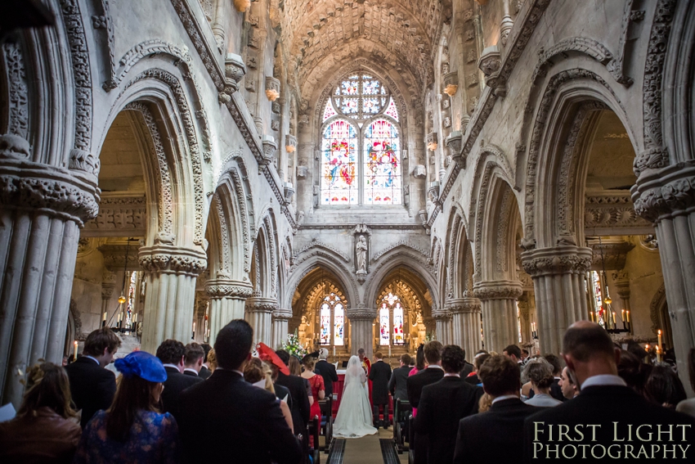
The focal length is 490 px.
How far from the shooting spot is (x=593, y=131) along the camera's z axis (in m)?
7.73

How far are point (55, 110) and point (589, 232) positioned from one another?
32.3 ft

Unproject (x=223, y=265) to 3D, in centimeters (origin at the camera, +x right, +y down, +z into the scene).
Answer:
(-280, 76, 1119)

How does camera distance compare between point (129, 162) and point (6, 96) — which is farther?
point (129, 162)

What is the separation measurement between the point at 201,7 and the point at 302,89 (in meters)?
13.3

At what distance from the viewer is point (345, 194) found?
71.3 ft

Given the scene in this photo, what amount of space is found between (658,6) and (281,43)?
14.2 m

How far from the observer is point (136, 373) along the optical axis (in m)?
2.16

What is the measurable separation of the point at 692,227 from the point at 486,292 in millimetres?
7015

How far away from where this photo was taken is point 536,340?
16812 mm

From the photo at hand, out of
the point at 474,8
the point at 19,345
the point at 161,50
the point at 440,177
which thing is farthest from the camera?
the point at 440,177

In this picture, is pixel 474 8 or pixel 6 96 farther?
pixel 474 8

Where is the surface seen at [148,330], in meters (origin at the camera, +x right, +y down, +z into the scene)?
(-3.23, 1.59, 8.02)

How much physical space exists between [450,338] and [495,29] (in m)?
10.6

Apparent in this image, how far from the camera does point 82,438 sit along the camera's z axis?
2143mm

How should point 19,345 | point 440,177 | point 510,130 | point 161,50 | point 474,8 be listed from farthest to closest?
point 440,177, point 474,8, point 510,130, point 161,50, point 19,345

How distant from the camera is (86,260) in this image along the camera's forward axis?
45.8ft

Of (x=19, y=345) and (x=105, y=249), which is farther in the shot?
(x=105, y=249)

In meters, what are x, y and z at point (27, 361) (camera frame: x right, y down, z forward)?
(-2.79, 1.13, 4.31)

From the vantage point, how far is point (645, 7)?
5.14 m

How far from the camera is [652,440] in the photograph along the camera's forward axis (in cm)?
173

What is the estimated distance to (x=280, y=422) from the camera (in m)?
2.22

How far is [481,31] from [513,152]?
5153mm
